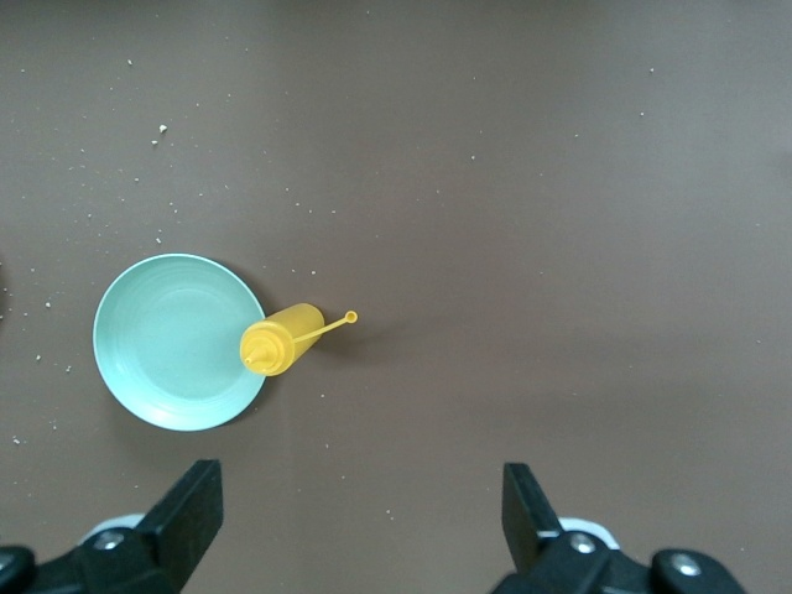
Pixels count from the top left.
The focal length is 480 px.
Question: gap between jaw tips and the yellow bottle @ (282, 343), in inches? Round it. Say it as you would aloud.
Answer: ten inches

